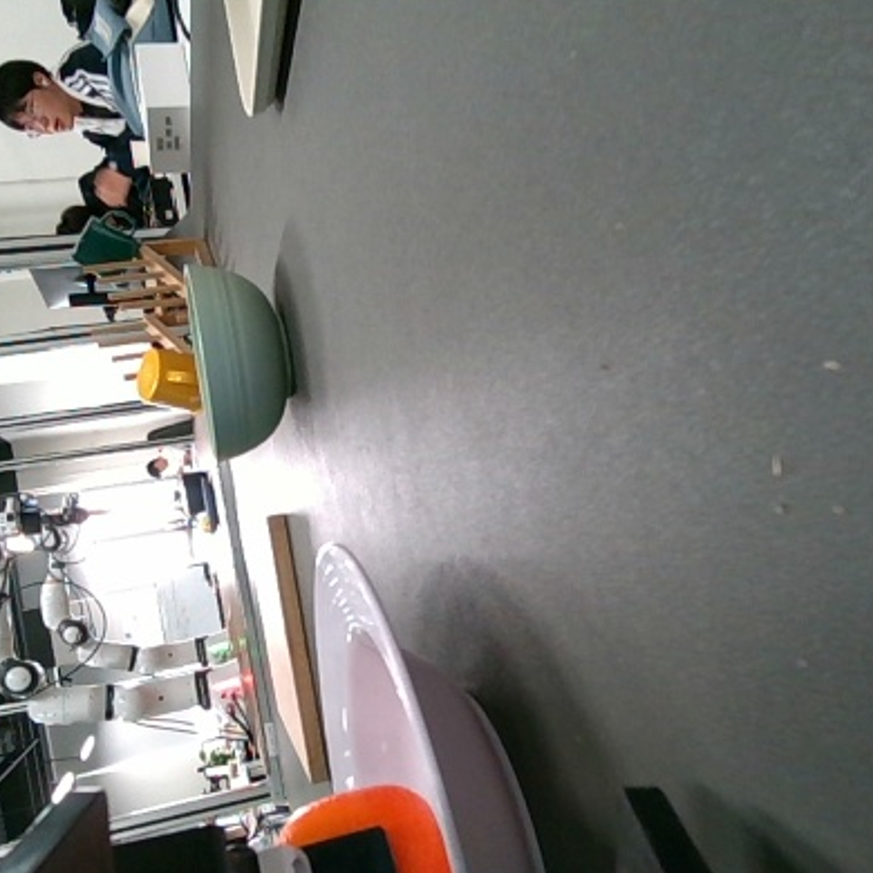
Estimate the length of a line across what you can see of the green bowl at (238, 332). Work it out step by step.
Physical size ≈ 11.2 cm
Edge pixels: (228, 272), (257, 444)
Size in the image = √((257 - 228)² + (444 - 272)²) = 174 px
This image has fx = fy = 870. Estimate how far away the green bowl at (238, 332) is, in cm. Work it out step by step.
Depth = focal length · physical size / size in the image = 870 · 11.2 / 174 = 56.0 cm
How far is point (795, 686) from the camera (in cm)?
12.4
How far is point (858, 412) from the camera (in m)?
0.10
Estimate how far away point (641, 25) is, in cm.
13.3
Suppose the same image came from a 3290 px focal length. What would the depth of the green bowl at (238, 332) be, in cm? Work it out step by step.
Depth = focal length · physical size / size in the image = 3290 · 11.2 / 174 = 211.8 cm
